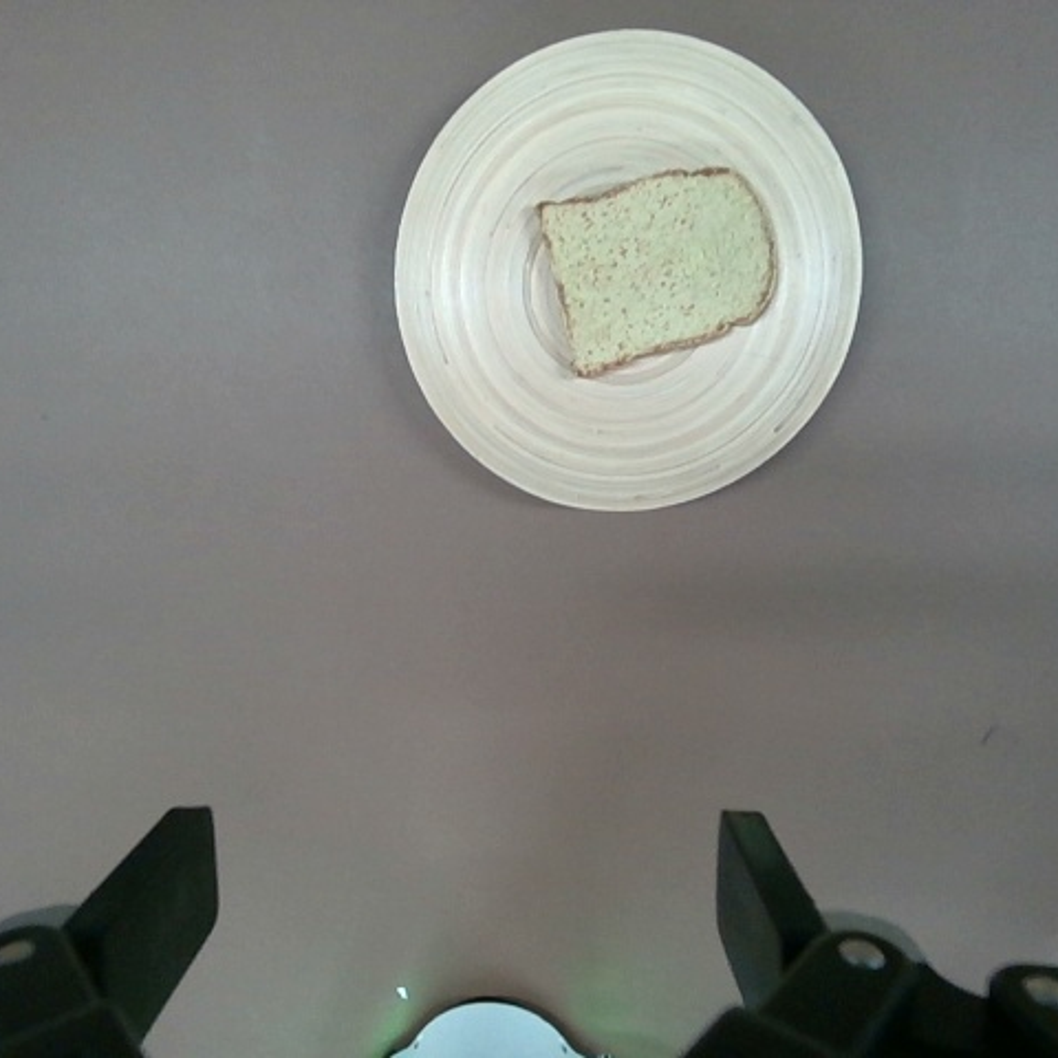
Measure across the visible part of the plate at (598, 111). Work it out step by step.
Actual size ≈ 30.2 cm
Edges: (395, 271), (860, 271)
Apparent size = 860 - 395 = 465 px
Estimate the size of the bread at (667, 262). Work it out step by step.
Actual size ≈ 14.2 cm
Edges: (559, 291), (772, 236)
Apparent size = √((772 - 559)² + (291 - 236)²) = 220 px
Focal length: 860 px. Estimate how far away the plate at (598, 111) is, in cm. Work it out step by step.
Distance from the camera = focal length · actual size / apparent size = 860 · 30.2 / 465 = 55.9 cm
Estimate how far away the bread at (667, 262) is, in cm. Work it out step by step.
Distance from the camera = focal length · actual size / apparent size = 860 · 14.2 / 220 = 55.5 cm
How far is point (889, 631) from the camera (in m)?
0.640
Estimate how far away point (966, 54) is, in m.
0.556
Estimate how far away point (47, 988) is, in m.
0.099
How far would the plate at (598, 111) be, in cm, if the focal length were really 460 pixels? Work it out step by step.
Distance from the camera = focal length · actual size / apparent size = 460 · 30.2 / 465 = 29.9 cm
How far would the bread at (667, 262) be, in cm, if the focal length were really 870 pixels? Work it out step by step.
Distance from the camera = focal length · actual size / apparent size = 870 · 14.2 / 220 = 56.2 cm
